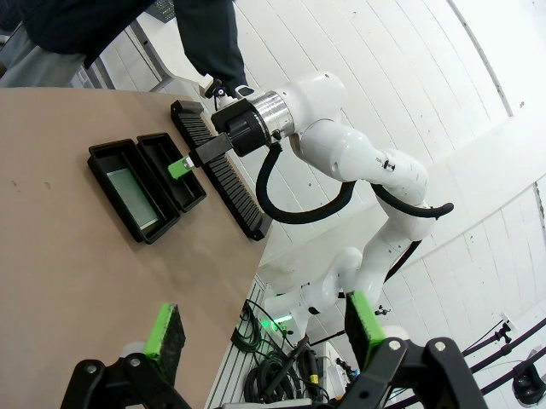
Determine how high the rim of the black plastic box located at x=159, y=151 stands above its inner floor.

About 2.6 cm.

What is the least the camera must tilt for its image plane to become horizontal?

About 75°.

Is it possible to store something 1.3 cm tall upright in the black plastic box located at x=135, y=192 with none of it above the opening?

Yes.

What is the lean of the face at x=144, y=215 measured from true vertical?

About 90°.

